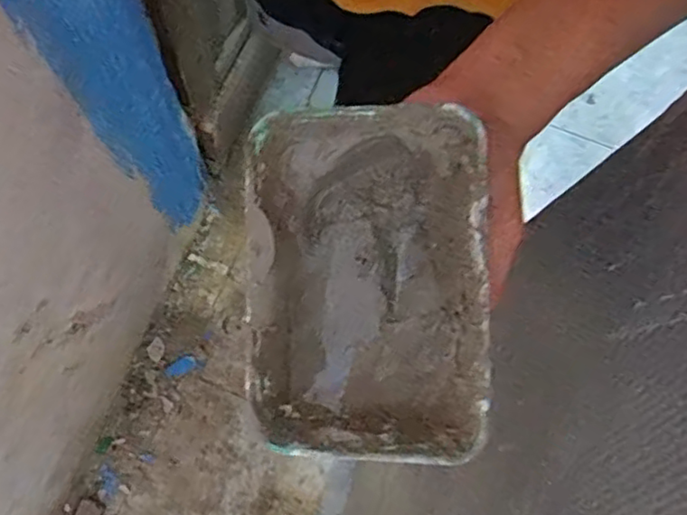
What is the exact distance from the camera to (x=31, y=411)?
0.804 meters

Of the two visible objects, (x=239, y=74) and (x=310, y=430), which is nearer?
(x=310, y=430)

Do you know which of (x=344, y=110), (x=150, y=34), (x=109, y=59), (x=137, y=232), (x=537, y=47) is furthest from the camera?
(x=137, y=232)

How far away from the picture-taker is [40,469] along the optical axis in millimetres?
908

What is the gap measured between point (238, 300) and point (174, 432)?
28.7 cm

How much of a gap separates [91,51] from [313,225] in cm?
43.6

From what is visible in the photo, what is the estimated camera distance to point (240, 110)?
120.9cm

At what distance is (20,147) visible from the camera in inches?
22.51

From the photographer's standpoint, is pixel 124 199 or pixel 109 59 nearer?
pixel 109 59

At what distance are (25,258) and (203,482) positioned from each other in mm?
642

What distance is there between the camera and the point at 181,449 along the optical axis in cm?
114.1

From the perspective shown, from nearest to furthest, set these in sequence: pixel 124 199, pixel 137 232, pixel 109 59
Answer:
1. pixel 109 59
2. pixel 124 199
3. pixel 137 232

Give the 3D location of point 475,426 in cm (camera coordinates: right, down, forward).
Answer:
(6.1, 7.9, 29.3)

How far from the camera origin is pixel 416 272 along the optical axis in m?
0.334

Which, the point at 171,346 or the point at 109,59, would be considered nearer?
the point at 109,59

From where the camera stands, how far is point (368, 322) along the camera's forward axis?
334 millimetres

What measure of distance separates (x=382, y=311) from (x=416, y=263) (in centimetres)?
3.2

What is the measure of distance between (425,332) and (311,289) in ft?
0.211

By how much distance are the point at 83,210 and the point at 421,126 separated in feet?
1.897

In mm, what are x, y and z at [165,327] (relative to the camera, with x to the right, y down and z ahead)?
(-361, 142, 1193)

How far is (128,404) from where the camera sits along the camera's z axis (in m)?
1.148

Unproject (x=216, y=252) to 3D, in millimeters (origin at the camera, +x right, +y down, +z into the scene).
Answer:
(-267, -10, 1241)

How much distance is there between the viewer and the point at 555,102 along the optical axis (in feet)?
1.133
